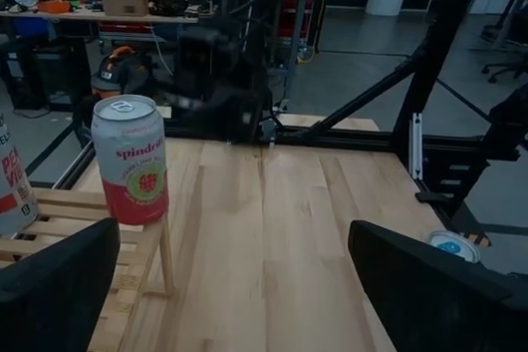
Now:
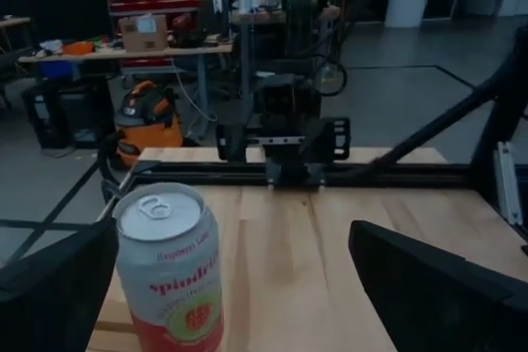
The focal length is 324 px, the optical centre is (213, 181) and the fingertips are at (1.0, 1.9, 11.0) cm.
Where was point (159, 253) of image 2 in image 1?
[123, 129]
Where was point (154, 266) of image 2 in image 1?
[119, 137]
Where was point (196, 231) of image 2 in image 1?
[148, 119]
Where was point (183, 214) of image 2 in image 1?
[140, 110]
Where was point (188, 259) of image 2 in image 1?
[142, 136]
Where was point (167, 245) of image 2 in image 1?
[129, 125]
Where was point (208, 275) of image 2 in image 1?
[155, 152]
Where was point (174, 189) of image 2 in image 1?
[135, 99]
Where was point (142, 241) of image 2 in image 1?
[113, 121]
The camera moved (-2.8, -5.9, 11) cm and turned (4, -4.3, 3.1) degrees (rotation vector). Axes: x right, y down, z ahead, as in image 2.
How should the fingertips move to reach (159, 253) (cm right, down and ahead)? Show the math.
In image 1: (123, 129)
Lens distortion: small
With the camera's turn undone = (123, 129) rotated by (-4, 4.3, -3.1) degrees = (147, 157)
Parallax in y = 157 - 253 = -96 px
Pixels from centre = 157 - 181 = -24 px
Depth = (focal length × move down - pixels from centre × move ahead) / parallax = (324 × (-5.9) - (-24) × 11) / (-96) = (-1911.6 - (-264)) / (-96) = -1647.6 / (-96) = 17.2 cm
Right of the camera = (x - centre x) × depth / focal length = (159 - 213) × 17.2 / 324 = -2.9 cm
Down from the camera = (y - centre y) × depth / focal length = (253 - 181) × 17.2 / 324 = 3.8 cm
Offset = (right, down, depth) - fingertips = (-2.9, 3.8, 17.2) - (1.0, 1.9, 11.0) = (-3.9, 1.9, 6.2) cm
Between the fingers? no
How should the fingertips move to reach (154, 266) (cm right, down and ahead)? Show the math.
In image 1: (119, 137)
Lens distortion: small
With the camera's turn undone = (119, 137) rotated by (-4, 4.3, -3.1) degrees = (144, 165)
Parallax in y = 165 - 266 = -101 px
Pixels from centre = 165 - 181 = -16 px
Depth = (focal length × move down - pixels from centre × move ahead) / parallax = (324 × (-5.9) - (-16) × 11) / (-101) = (-1911.6 - (-176)) / (-101) = -1735.6 / (-101) = 17.2 cm
Right of the camera = (x - centre x) × depth / focal length = (154 - 213) × 17.2 / 324 = -3.1 cm
Down from the camera = (y - centre y) × depth / focal length = (266 - 181) × 17.2 / 324 = 4.5 cm
Offset = (right, down, depth) - fingertips = (-3.1, 4.5, 17.2) - (1.0, 1.9, 11.0) = (-4.1, 2.6, 6.2) cm
Between the fingers? no
